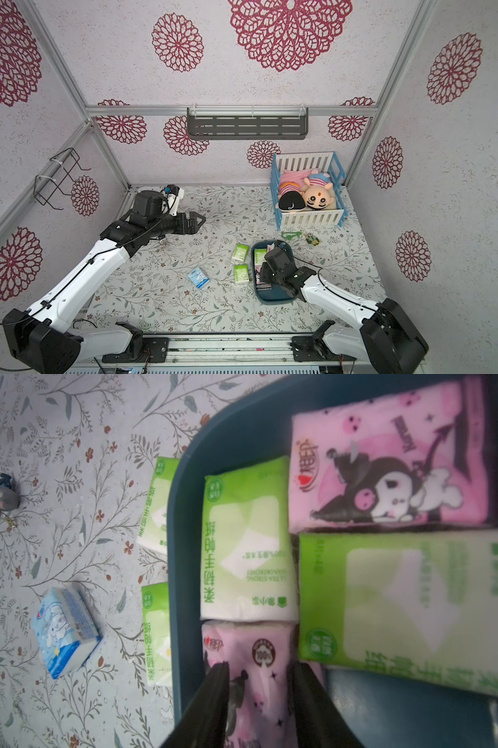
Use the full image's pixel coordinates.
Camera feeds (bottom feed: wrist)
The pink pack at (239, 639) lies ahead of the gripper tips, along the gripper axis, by 0.6 cm.
